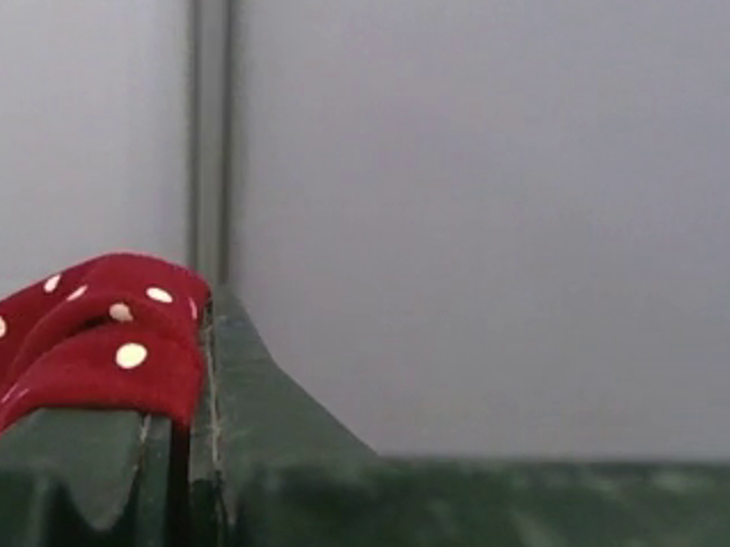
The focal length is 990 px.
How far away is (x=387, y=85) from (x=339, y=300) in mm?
158

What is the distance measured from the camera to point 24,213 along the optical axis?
1.974ft

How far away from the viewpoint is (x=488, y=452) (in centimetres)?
57.7

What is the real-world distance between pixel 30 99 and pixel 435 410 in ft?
0.99

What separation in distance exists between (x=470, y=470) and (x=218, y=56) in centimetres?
62.7

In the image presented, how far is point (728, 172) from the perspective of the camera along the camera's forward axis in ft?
1.33

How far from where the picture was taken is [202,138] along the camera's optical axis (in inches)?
26.25

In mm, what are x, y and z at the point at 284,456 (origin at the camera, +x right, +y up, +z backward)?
(-7, -15, -83)

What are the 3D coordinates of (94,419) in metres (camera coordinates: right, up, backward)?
(-0.025, -0.013, -0.089)

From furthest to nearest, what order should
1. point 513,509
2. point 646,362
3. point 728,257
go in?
point 646,362
point 728,257
point 513,509

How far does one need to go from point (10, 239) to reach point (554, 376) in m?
0.34

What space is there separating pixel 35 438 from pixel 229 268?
66.1cm

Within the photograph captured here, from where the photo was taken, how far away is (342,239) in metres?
0.62

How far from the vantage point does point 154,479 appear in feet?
0.25

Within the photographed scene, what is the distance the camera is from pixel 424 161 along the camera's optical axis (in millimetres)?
537

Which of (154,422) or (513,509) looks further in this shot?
(154,422)

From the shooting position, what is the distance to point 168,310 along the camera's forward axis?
0.410 ft

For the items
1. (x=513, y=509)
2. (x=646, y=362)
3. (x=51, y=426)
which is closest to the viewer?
(x=513, y=509)

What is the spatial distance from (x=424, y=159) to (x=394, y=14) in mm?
78

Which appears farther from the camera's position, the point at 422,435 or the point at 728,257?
the point at 422,435

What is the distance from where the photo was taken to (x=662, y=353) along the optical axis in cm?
45.9

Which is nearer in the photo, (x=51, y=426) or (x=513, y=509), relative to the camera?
(x=513, y=509)

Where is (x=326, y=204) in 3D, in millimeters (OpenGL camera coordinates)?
(-26, 43, -620)
